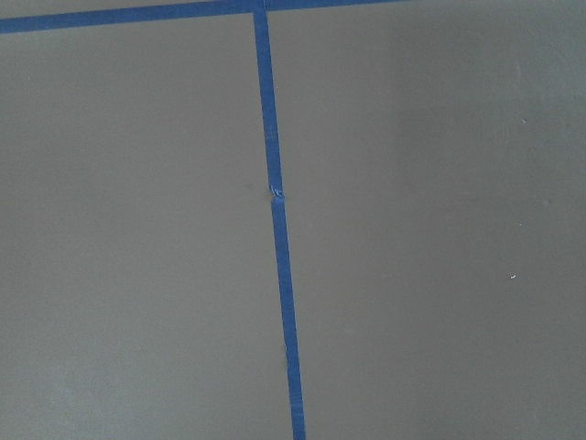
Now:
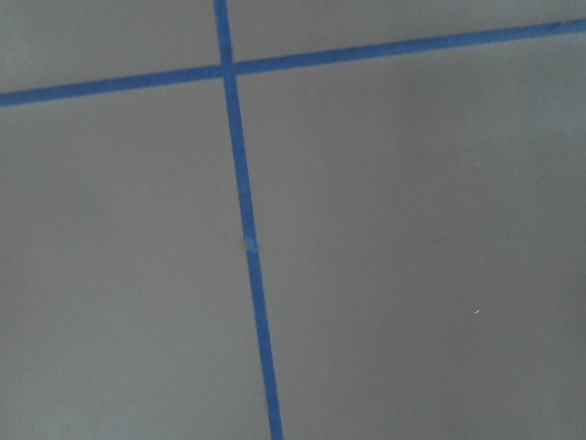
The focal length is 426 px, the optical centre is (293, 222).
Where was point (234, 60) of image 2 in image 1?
out of view
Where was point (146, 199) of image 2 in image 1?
[166, 142]
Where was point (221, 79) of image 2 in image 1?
[250, 14]
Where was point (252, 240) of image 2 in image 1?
[277, 190]
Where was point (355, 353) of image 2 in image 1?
[380, 312]
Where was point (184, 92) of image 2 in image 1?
[210, 26]
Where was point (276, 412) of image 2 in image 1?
[296, 369]
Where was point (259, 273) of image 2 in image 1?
[284, 226]
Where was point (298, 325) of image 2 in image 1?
[323, 282]
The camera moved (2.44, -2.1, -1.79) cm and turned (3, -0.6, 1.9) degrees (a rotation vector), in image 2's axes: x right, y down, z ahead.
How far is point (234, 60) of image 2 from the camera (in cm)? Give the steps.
Same point in image 1: out of view, so can't triangulate
Depth by eye ≈ 33.2 cm
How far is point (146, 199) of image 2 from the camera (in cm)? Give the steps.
Same point in image 1: (166, 142)
Lens distortion: small
Without the rotation = (166, 142) rotated by (-3, 0.6, -1.9) degrees = (170, 169)
Shift in y = 169 - 199 = -30 px
Pixels from centre = 169 - 222 = -53 px
Depth = (focal length × move down - pixels from centre × move ahead) / shift = (426 × (-2.1) - (-53) × (-1.79)) / (-30) = (-894.6 - 94.87) / (-30) = -989.47 / (-30) = 33.0 cm
